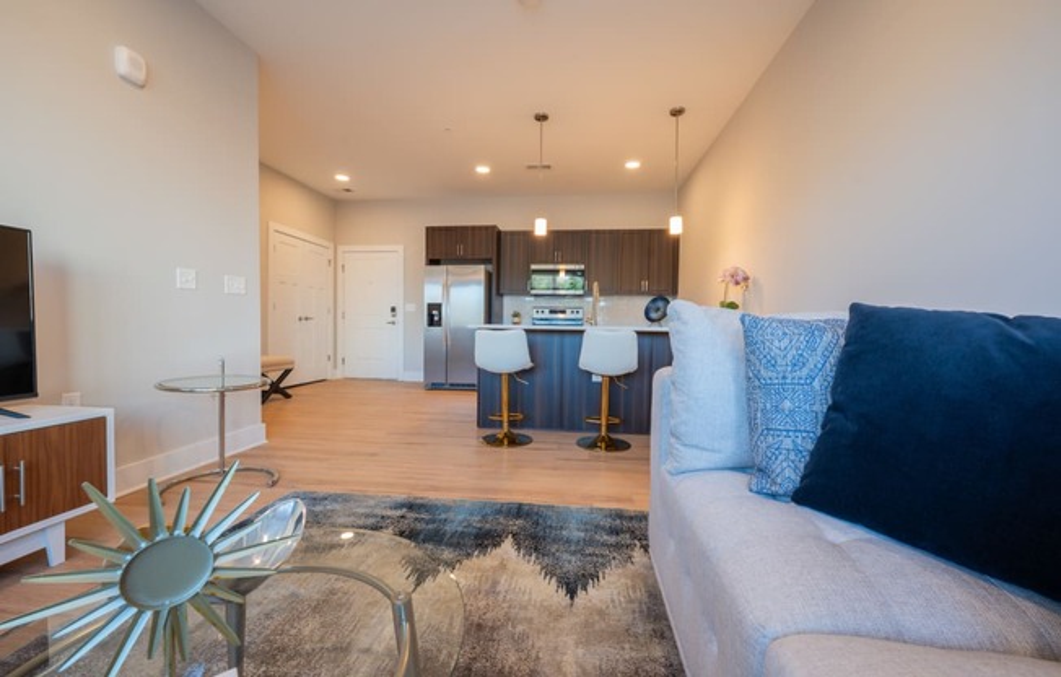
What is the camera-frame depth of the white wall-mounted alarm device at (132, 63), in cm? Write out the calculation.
Opposite edges: (115, 46), (144, 87)
Actual size across the line of sight ≈ 26.5 cm
Apparent size = √((144 - 115)² + (87 - 46)²) = 50 px
Focal length ≈ 430 px
Distance = focal length · actual size / apparent size = 430 · 26.5 / 50 = 227.9 cm
